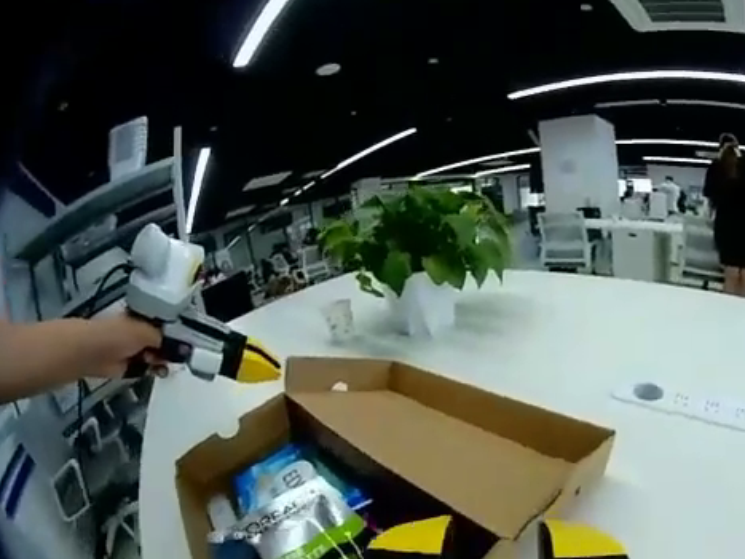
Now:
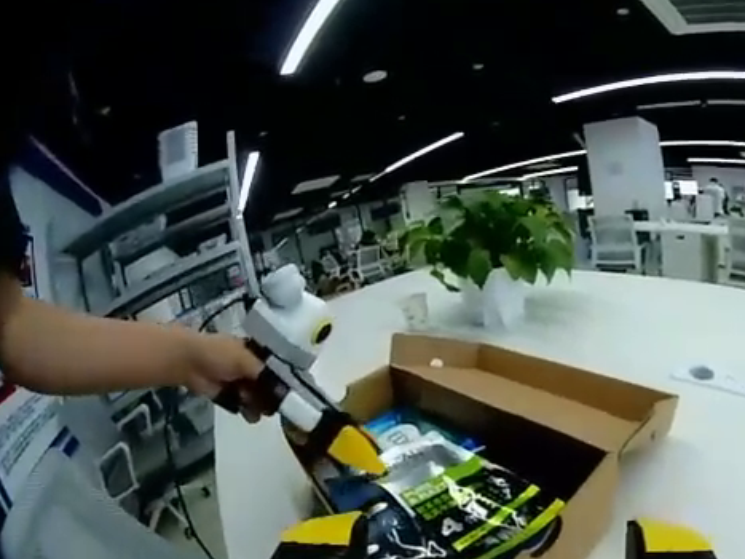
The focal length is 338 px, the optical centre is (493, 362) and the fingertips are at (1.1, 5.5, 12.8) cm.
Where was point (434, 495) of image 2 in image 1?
out of view
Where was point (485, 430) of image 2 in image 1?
[376, 477]
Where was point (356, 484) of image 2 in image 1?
[231, 545]
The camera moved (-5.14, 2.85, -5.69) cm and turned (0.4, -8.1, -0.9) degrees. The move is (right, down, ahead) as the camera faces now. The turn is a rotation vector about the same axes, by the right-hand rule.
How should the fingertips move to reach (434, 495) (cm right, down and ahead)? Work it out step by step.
Same point in image 1: out of view, so can't triangulate
Depth ~ 22.5 cm
Right of the camera ~ -4.2 cm
Down from the camera ~ 9.4 cm
Offset = (right, down, depth) - fingertips = (-4.2, 9.4, 22.5) - (1.1, 5.5, 12.8) = (-5.3, 3.9, 9.7) cm
Between the fingers? no
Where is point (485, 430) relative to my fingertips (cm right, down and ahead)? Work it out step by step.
Same point in image 1: (376, 477)
Lens distortion: too large to triangulate
Depth ~ 29.5 cm
Right of the camera = (x - centre x) * depth / focal length = (485 - 493) * 29.5 / 338 = -0.7 cm
Down from the camera = (y - centre y) * depth / focal length = (430 - 362) * 29.5 / 338 = 5.9 cm
Offset = (right, down, depth) - fingertips = (-0.7, 5.9, 29.5) - (1.1, 5.5, 12.8) = (-1.8, 0.4, 16.7) cm
Between the fingers? no
